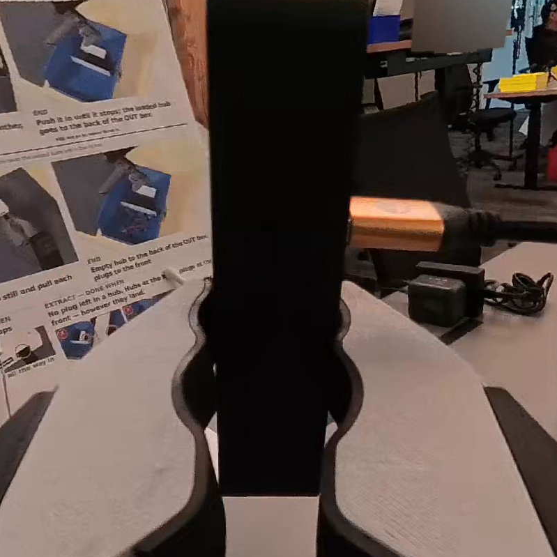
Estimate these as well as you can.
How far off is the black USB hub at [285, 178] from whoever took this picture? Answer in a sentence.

As far as I can tell, the black USB hub at [285, 178] is 3.7 inches from the camera.

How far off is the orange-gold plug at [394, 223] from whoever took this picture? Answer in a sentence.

As far as I can tell, the orange-gold plug at [394, 223] is 4.2 inches from the camera.

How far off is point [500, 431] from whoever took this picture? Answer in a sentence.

As far as I can tell, point [500, 431] is 3.3 inches from the camera.

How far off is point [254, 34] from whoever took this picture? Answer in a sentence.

As far as I can tell, point [254, 34] is 3.4 inches from the camera.

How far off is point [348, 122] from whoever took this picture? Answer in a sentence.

As far as I can tell, point [348, 122] is 3.6 inches from the camera.

